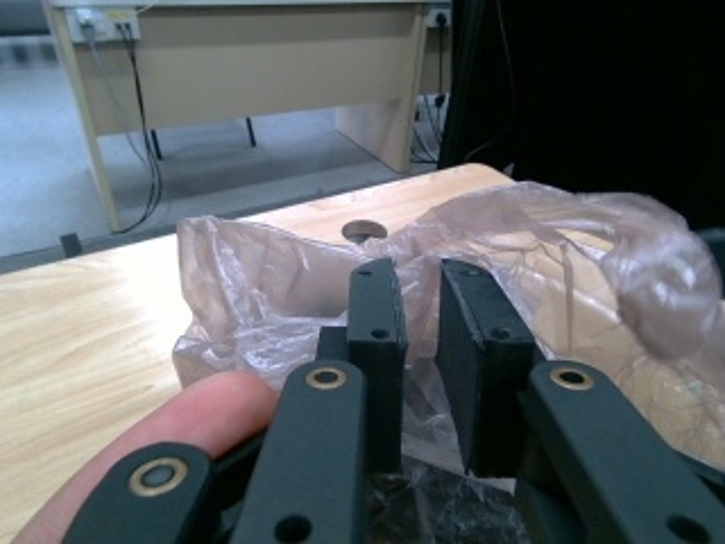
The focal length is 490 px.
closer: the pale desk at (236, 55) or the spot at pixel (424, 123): pale desk at (236, 55)
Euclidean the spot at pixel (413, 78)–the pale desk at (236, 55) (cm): 70
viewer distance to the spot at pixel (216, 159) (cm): 211
